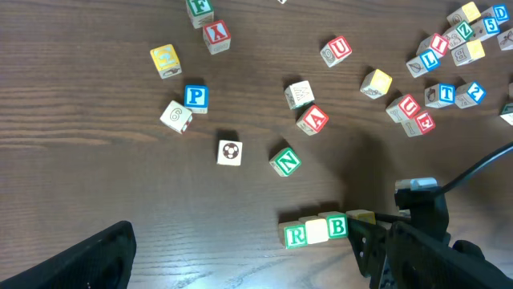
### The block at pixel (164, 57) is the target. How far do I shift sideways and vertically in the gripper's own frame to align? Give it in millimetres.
To center the block at pixel (164, 57) on the tool axis, the gripper moves 122 millimetres to the left and 25 millimetres up.

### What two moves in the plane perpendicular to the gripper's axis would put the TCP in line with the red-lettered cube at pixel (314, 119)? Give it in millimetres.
The gripper should go 79 millimetres to the right and 57 millimetres down.

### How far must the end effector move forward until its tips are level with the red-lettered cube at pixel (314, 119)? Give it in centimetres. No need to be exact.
27 centimetres along the approach axis.

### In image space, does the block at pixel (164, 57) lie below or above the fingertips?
In the photo, the block at pixel (164, 57) is above the fingertips.

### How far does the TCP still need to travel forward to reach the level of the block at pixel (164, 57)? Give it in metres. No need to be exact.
About 0.28 metres.

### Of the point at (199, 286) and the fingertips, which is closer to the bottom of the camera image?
The point at (199, 286) is nearer the bottom of the camera image than the fingertips.

